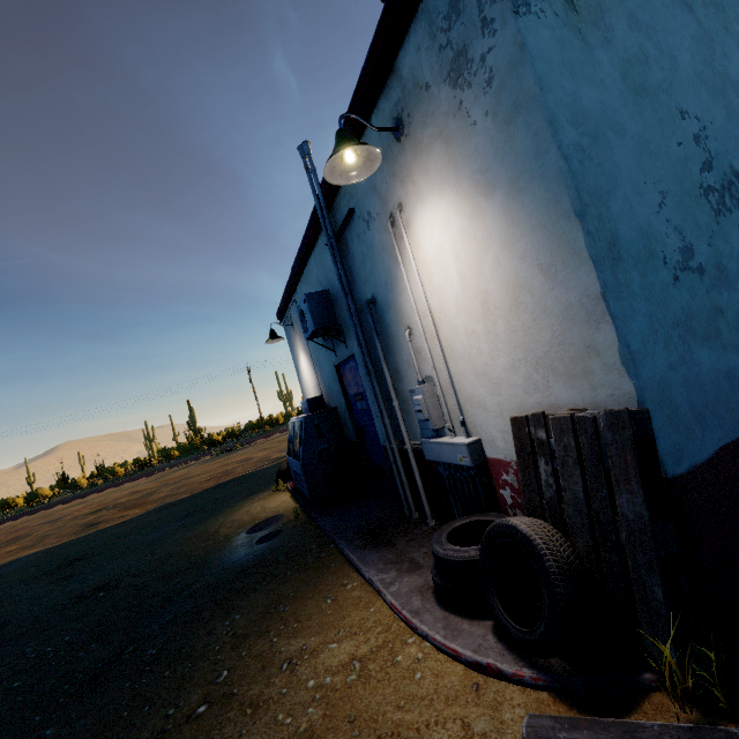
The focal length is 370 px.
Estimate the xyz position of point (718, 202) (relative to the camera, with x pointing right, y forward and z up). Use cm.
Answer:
(214, 226, 102)

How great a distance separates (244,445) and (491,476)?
1144 inches

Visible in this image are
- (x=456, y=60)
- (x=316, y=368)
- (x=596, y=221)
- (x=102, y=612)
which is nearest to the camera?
(x=596, y=221)

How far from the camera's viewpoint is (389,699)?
6.89 ft

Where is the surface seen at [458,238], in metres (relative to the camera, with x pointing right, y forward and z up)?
(0.65, 2.68, 0.95)

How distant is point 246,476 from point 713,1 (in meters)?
15.2

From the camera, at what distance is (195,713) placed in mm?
2533

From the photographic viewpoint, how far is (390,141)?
10.4ft

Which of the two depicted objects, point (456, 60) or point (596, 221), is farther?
point (456, 60)

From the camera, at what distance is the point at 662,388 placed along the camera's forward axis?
6.04 ft

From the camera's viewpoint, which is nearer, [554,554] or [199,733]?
[554,554]

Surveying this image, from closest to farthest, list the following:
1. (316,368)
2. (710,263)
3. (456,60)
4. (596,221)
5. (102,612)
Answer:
1. (596,221)
2. (710,263)
3. (456,60)
4. (102,612)
5. (316,368)

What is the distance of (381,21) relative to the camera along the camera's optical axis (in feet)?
8.96

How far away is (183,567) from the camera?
579 centimetres

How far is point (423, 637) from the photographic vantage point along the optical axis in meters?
2.45

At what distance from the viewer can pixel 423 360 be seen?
358 centimetres

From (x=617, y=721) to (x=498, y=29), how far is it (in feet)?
11.0

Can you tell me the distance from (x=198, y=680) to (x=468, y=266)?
3753mm

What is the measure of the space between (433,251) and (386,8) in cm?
171

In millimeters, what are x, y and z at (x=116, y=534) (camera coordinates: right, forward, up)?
(-7240, 10555, -4700)

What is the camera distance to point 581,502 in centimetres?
198

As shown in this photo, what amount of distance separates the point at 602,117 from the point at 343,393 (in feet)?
16.4

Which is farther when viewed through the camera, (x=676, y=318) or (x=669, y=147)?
(x=669, y=147)
